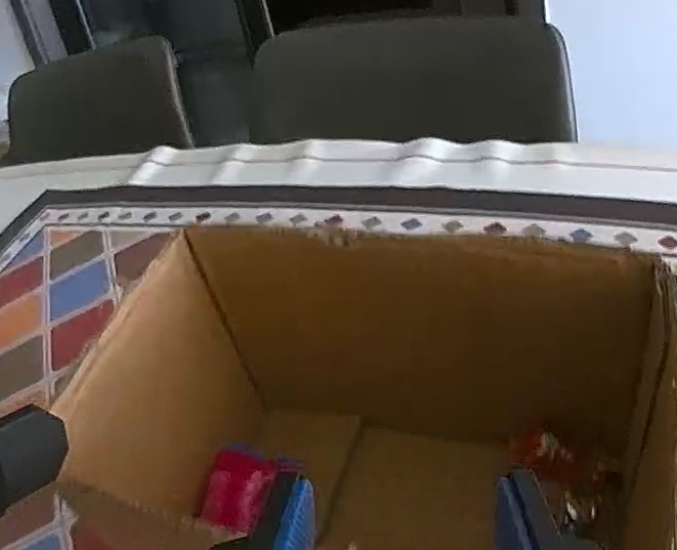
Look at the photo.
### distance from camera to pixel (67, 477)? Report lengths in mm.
203

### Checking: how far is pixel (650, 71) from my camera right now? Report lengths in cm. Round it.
117

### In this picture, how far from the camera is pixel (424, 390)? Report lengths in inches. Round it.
13

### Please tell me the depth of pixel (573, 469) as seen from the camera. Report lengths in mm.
296

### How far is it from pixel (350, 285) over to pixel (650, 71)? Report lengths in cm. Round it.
117

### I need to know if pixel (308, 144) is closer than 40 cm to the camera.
nope

